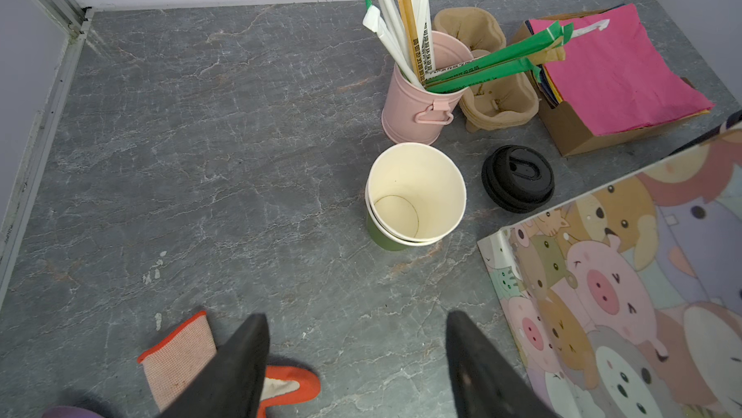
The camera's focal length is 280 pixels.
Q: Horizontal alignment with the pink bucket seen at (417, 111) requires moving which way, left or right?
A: right
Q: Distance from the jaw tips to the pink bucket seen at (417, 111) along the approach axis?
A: 26.8 centimeters
